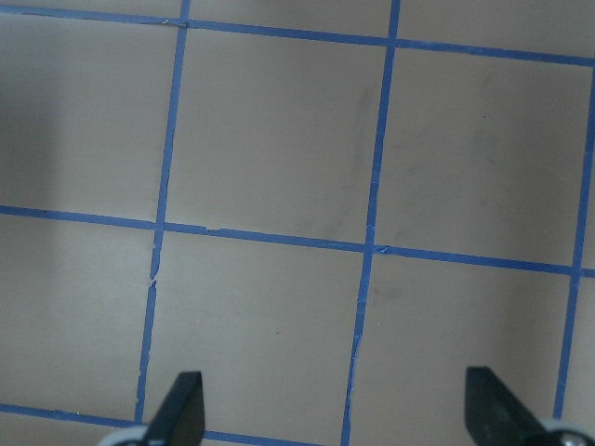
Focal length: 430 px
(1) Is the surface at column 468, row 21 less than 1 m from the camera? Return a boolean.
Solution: true
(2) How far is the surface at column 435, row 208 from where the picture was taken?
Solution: approx. 489 mm
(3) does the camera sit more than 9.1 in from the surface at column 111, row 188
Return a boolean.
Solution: true
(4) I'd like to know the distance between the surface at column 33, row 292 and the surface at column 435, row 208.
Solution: approx. 477 mm
